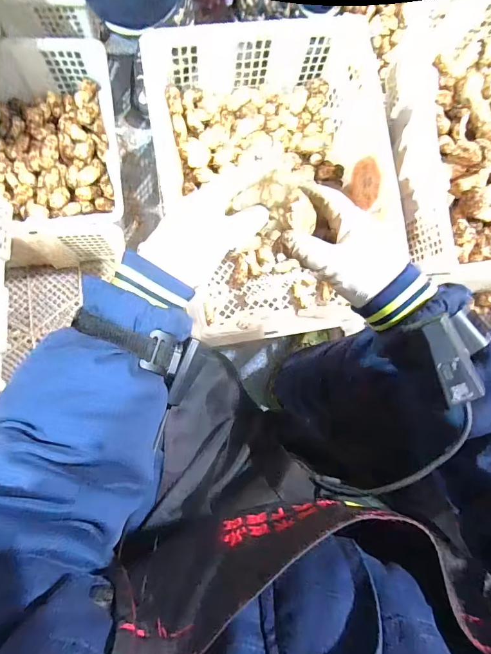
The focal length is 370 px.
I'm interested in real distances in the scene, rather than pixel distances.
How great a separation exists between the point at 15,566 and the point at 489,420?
0.335 meters

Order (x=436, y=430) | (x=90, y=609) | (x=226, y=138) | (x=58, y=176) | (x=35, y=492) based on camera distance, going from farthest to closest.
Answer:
1. (x=58, y=176)
2. (x=226, y=138)
3. (x=436, y=430)
4. (x=35, y=492)
5. (x=90, y=609)

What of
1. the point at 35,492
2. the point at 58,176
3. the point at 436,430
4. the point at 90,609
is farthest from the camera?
the point at 58,176

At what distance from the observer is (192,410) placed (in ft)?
1.415

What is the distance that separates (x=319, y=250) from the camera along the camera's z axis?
13.49 inches

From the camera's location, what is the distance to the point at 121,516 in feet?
0.969

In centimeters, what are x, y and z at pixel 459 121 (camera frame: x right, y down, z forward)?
(38.7, -37.0, 66.6)

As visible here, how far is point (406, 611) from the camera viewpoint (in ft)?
0.514

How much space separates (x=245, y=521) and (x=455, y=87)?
2.710 feet

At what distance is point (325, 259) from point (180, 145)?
1.385 ft

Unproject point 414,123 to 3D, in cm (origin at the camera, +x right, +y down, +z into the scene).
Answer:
(30.6, -36.8, 66.7)

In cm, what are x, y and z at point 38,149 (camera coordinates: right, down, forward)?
(-41.5, -35.6, 73.7)

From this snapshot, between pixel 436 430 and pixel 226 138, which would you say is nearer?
pixel 436 430

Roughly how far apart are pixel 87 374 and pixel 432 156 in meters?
0.661

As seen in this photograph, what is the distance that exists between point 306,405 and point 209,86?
0.576 m

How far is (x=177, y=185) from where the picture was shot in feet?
2.112

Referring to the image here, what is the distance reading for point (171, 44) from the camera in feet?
1.834

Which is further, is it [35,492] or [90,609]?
[35,492]

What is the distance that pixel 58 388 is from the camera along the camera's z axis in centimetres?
26.6

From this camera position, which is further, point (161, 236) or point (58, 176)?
point (58, 176)

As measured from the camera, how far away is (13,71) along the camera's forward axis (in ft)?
2.327

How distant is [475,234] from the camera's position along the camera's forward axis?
2.237 feet

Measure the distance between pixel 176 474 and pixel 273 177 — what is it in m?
0.311
